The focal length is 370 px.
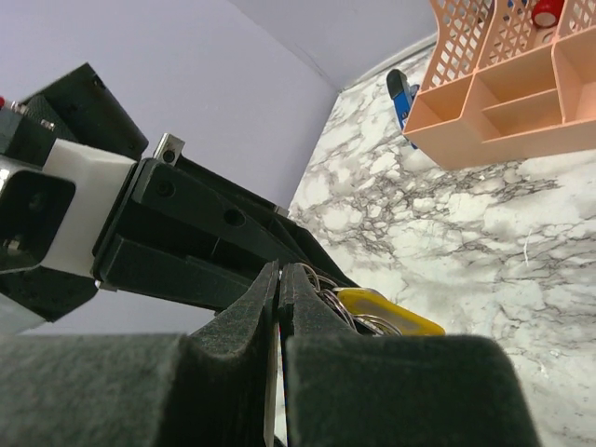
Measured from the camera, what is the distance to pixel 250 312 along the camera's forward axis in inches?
3.64

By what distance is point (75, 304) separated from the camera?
0.854 feet

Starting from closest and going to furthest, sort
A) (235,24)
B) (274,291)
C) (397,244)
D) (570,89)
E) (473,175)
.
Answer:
(274,291), (570,89), (473,175), (397,244), (235,24)

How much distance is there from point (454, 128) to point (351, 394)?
430mm

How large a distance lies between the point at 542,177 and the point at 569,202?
4.4 centimetres

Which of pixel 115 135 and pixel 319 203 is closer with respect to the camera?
pixel 115 135

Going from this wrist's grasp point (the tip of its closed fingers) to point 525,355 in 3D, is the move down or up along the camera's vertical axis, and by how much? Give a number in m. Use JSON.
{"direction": "down", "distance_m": 0.095}

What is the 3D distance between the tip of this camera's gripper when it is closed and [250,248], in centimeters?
2.6

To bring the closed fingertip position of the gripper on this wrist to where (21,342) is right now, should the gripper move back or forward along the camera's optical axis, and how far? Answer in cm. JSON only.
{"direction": "back", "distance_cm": 11.5}

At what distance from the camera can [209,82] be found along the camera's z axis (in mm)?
784

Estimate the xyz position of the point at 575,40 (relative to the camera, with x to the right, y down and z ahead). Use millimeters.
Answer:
(246, -164, 323)

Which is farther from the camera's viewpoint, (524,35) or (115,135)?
(524,35)

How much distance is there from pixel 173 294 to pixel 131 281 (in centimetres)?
1.9

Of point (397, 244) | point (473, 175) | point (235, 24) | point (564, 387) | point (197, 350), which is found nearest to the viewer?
point (197, 350)

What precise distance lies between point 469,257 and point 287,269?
33.3cm

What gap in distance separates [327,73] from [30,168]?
87.7 centimetres

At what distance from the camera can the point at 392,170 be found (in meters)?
0.59

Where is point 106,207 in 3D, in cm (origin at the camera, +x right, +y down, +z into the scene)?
(-8.9, -0.8, 16.8)

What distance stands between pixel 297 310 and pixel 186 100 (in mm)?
761

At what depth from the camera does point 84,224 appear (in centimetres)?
16.5

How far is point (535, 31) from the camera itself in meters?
0.47

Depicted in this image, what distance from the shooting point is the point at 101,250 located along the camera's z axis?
16.2cm

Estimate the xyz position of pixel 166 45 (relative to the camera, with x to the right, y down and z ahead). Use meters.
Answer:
(-0.272, -0.367, 0.740)

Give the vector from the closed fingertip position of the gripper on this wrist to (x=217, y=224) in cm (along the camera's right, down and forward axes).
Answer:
(-3.1, -1.8, 1.7)

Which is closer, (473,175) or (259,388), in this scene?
(259,388)

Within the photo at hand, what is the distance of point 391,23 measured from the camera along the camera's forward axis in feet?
2.33

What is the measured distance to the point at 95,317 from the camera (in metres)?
0.67
